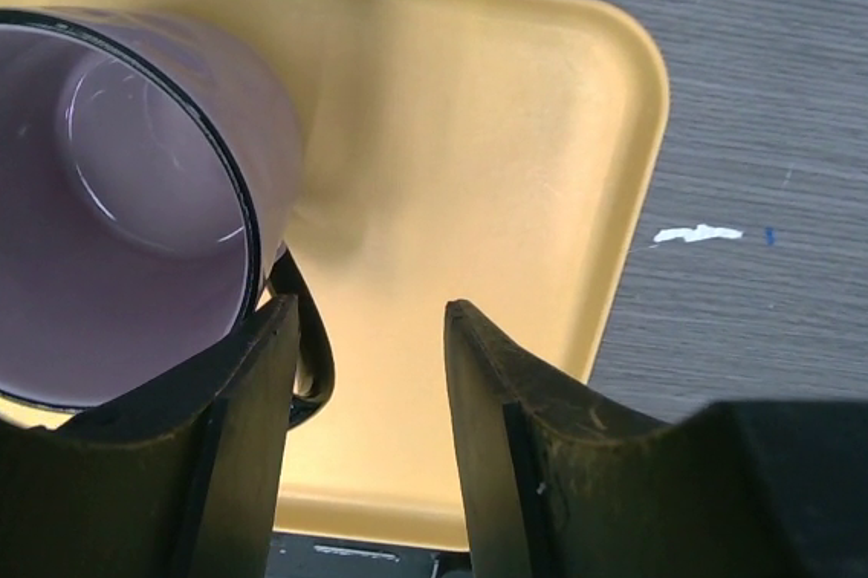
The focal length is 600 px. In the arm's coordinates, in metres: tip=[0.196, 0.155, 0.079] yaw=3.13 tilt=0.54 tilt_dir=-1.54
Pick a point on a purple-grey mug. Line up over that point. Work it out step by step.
Purple-grey mug: pixel (100, 162)
Where the gripper would land: (378, 224)
Offset right in the image ≈ -0.090 m
Offset up in the image ≈ 0.025 m
Image right, in the arm's axes = (cos(yaw), sin(yaw)) = (cos(3.13), sin(3.13)) = (-1.000, 0.012)
Image up, in the arm's axes = (-sin(yaw), cos(yaw)) = (-0.012, -1.000)
Move = offset right * image right + offset up * image up = -0.090 * (-1.000, 0.012) + 0.025 * (-0.012, -1.000) = (0.090, -0.026) m
New position = tip + move = (0.196, 0.155) + (0.090, -0.026) = (0.286, 0.129) m
Length of the move = sqrt(0.090^2 + (-0.026)^2) = 0.094 m
Lined up to begin with (within 0.02 m)? 0.094 >= 0.02, so no
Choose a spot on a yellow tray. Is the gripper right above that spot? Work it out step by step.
Yellow tray: pixel (483, 120)
Where the gripper would land: (378, 224)
Offset right in the image ≈ 0.036 m
Offset up in the image ≈ 0.037 m
Image right, in the arm's axes = (cos(yaw), sin(yaw)) = (cos(3.13), sin(3.13)) = (-1.000, 0.012)
Image up, in the arm's axes = (-sin(yaw), cos(yaw)) = (-0.012, -1.000)
Move = offset right * image right + offset up * image up = 0.036 * (-1.000, 0.012) + 0.037 * (-0.012, -1.000) = (-0.036, -0.037) m
New position = tip + move = (0.196, 0.155) + (-0.036, -0.037) = (0.160, 0.118) m
Length of the move = sqrt((-0.036)^2 + (-0.037)^2) = 0.052 m
Lined up (within 0.02 m)? 0.052 >= 0.02, so no
